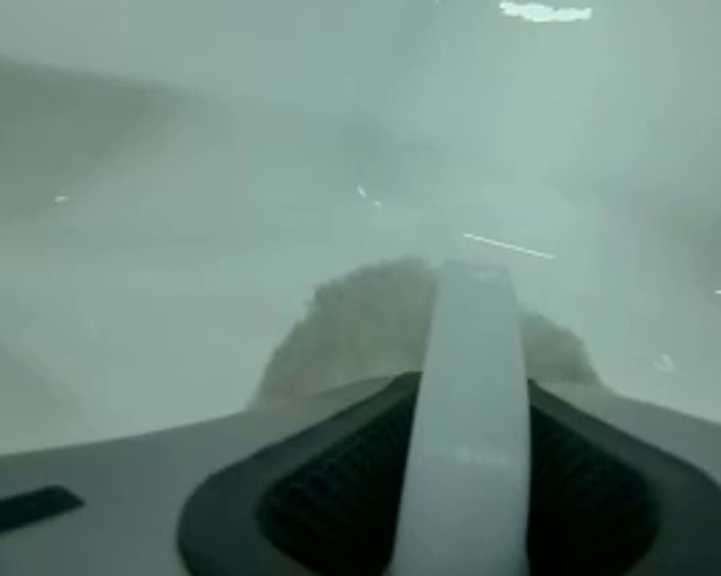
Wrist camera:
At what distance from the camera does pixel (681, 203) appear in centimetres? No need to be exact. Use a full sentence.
Measured from the camera, pixel (681, 203) is 30 centimeters away.
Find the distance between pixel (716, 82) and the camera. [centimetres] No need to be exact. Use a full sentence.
Pixel (716, 82) appears at a camera distance of 28 centimeters.
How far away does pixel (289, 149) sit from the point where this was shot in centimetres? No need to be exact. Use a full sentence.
The camera's distance to pixel (289, 149) comes out to 45 centimeters.
